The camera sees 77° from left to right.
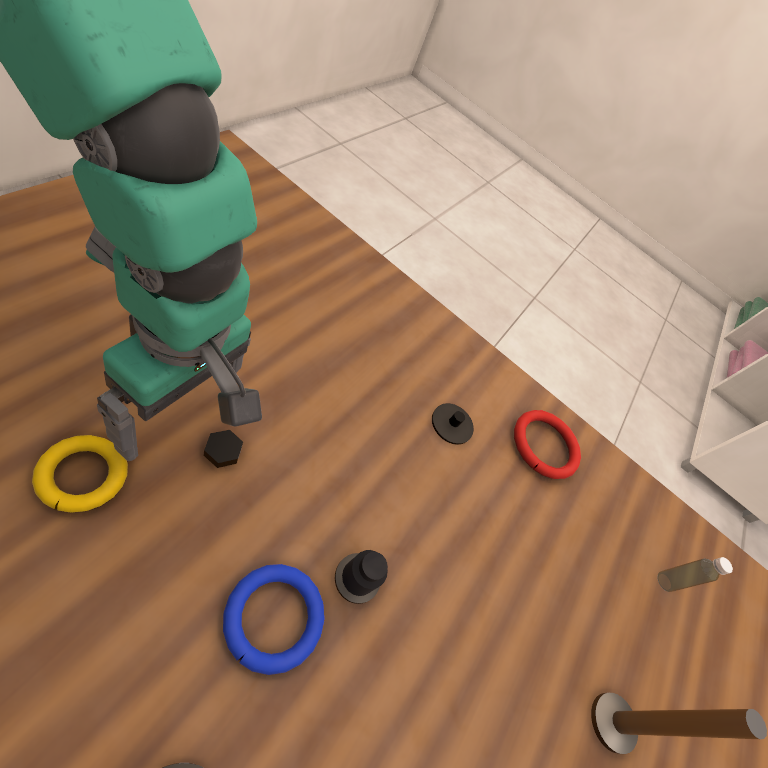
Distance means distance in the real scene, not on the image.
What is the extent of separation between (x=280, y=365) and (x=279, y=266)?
0.563 ft

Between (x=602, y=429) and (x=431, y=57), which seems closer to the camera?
(x=602, y=429)

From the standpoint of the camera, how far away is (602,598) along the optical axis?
583mm

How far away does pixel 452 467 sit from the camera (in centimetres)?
60.9

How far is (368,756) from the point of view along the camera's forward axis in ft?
1.37

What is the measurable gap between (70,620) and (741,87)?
10.222 feet

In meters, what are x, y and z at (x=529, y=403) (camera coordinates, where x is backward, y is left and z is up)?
(-0.720, -0.216, -0.029)

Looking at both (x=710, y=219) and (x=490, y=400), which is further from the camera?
(x=710, y=219)

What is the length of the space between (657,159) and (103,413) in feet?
10.00

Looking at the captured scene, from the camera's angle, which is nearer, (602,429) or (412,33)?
(602,429)

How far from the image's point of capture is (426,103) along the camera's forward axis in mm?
2938

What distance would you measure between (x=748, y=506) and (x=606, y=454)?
5.278 ft

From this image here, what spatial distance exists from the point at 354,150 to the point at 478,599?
7.604 feet

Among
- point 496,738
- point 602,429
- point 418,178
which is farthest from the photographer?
point 418,178

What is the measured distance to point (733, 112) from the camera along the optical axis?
7.644 feet

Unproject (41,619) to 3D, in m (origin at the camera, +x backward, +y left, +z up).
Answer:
(-0.389, 0.275, -0.189)

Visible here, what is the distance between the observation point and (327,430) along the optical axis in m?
0.57

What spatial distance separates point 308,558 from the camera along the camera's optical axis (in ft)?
1.60

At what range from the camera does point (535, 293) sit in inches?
89.00

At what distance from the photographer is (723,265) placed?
2704 mm

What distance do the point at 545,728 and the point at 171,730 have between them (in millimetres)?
348

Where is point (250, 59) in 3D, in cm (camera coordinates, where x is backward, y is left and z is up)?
(-196.5, 54.1, 131.5)

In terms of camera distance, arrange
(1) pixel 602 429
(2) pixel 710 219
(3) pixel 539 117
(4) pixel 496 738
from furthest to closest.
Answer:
1. (3) pixel 539 117
2. (2) pixel 710 219
3. (1) pixel 602 429
4. (4) pixel 496 738
